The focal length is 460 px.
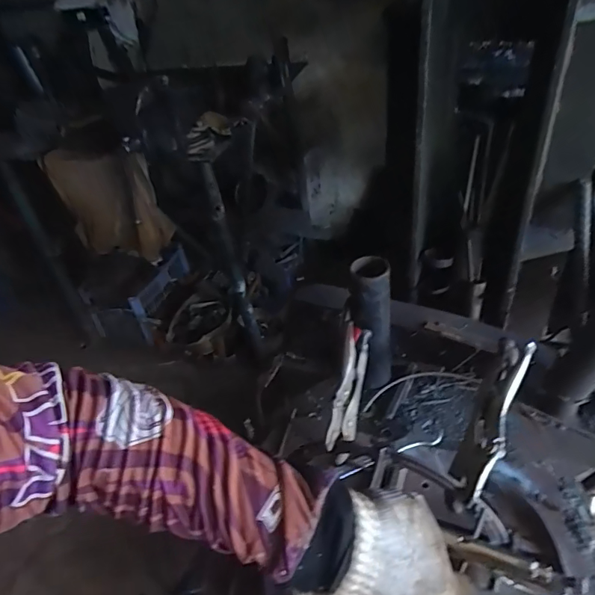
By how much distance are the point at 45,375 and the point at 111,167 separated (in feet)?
3.558

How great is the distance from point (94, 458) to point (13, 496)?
4.8 cm

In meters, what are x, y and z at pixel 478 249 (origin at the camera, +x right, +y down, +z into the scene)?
(0.285, -0.076, 0.729)

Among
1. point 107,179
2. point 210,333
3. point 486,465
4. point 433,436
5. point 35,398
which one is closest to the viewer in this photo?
point 35,398

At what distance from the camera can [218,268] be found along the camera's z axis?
2107 millimetres

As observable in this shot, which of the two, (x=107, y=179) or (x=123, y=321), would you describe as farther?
(x=123, y=321)

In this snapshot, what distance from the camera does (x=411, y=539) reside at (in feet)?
1.057

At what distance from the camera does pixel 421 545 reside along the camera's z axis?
1.057ft

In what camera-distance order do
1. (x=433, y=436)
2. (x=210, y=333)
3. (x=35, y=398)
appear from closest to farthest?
(x=35, y=398)
(x=433, y=436)
(x=210, y=333)

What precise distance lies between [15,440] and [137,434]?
0.072m

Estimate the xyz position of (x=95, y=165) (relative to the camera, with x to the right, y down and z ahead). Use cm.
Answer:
(-56.5, -36.9, 129.4)

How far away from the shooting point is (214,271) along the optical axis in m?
2.045

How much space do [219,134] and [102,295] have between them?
3.388 ft

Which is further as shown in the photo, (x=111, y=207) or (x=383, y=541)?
(x=111, y=207)

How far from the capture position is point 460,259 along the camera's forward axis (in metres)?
0.745

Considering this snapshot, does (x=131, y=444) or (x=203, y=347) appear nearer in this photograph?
(x=131, y=444)

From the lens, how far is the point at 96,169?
1.297 m

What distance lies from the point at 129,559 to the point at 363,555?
129.4 cm

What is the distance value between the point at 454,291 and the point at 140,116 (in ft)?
2.547

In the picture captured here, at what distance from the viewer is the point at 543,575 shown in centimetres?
35.0

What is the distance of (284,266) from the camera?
6.871 feet

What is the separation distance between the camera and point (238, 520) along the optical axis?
305 mm

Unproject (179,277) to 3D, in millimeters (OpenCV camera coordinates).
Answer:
(-532, -90, 2094)
